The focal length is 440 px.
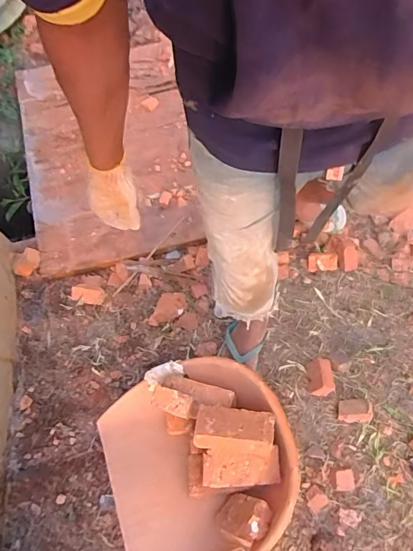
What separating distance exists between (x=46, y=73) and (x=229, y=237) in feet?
4.142

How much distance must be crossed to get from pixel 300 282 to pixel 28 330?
29.86 inches

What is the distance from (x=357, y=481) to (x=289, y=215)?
634mm

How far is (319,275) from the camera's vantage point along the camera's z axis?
1.236 m

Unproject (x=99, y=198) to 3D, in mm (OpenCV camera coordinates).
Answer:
(-147, -105, 647)

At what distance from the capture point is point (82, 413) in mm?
1067

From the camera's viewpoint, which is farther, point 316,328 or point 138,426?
point 316,328

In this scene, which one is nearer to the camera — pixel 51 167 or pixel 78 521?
pixel 78 521

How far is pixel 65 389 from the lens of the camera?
112.3 cm

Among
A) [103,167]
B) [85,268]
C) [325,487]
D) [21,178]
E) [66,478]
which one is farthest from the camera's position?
[21,178]

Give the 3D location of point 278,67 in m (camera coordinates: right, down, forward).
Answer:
(0.047, -0.130, 0.282)

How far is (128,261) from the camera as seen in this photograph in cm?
132.0

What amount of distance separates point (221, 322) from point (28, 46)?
119.7cm

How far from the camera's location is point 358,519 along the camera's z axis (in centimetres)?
83.7

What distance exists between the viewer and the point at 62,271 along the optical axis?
1.327m

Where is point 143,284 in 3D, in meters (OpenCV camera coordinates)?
(-0.175, 0.031, 1.287)

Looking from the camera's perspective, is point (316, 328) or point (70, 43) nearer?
point (70, 43)

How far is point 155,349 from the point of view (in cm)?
115.7

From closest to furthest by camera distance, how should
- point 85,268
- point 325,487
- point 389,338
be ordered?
point 325,487
point 389,338
point 85,268

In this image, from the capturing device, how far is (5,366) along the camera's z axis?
110.6cm

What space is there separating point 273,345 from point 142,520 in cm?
50.5

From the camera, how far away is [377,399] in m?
0.960

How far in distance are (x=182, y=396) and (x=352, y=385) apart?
0.412 metres
